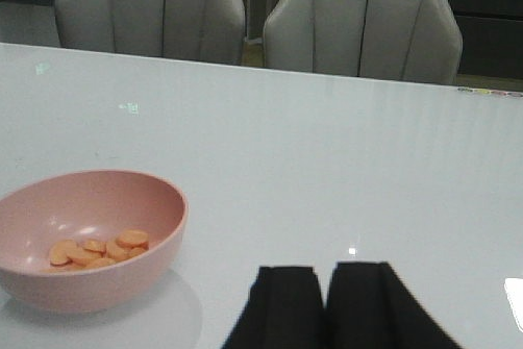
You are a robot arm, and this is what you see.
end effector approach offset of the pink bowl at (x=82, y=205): 11 in
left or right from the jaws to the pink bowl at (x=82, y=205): left
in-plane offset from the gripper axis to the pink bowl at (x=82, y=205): left: 7 in and down: 4 in
